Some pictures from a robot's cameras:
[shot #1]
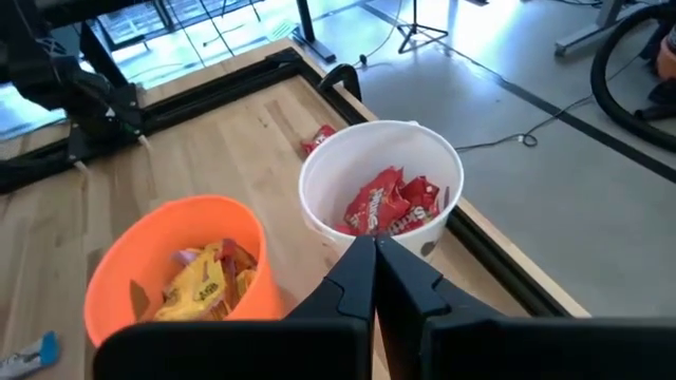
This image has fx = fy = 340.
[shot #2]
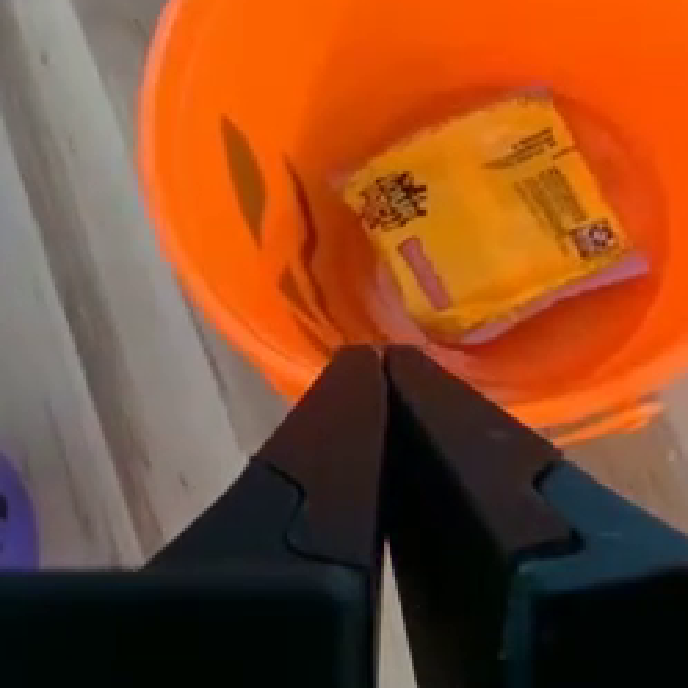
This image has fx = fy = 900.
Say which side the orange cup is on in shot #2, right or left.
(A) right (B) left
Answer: A
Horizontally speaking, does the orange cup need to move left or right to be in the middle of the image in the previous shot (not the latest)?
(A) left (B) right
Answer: B
